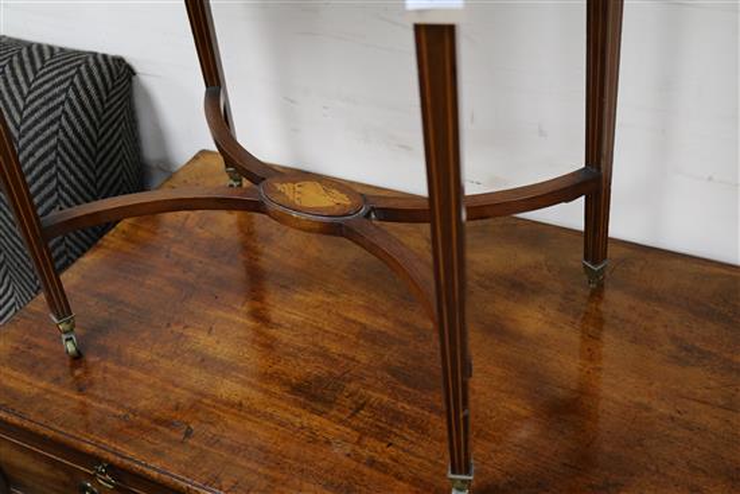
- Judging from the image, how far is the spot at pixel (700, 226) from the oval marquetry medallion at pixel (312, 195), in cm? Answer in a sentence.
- The vector from the spot at pixel (700, 226) to the oval marquetry medallion at pixel (312, 195) has a length of 58.0 cm.
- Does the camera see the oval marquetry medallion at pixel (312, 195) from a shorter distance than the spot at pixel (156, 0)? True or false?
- True.
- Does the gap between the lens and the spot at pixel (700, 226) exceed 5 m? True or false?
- False.
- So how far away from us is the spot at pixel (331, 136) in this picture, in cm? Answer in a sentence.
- Looking through the camera, the spot at pixel (331, 136) is about 249.8 cm away.
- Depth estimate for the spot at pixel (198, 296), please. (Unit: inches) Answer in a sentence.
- The distance between the lens and the spot at pixel (198, 296) is 88.7 in.
